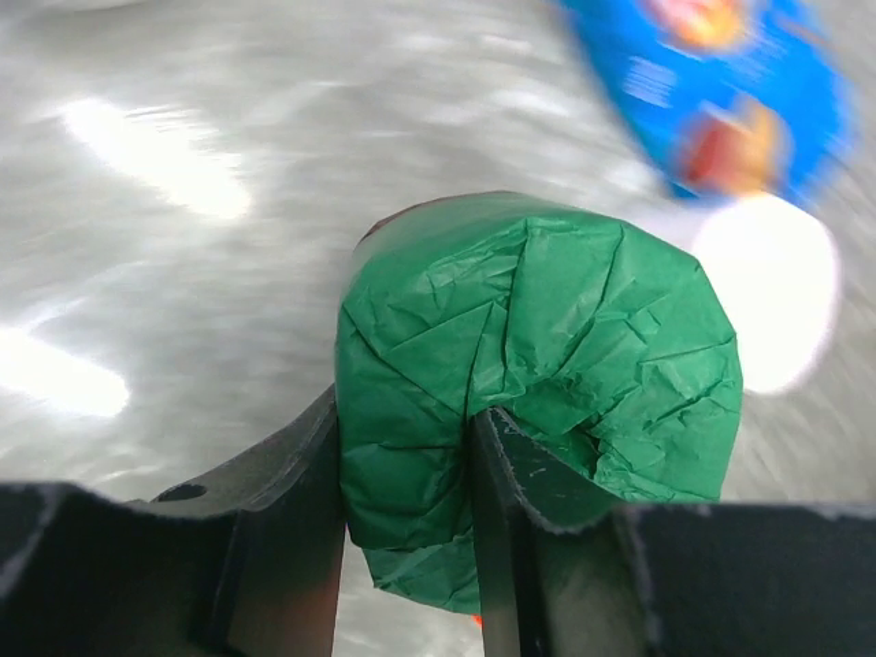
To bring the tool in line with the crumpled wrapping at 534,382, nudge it right.
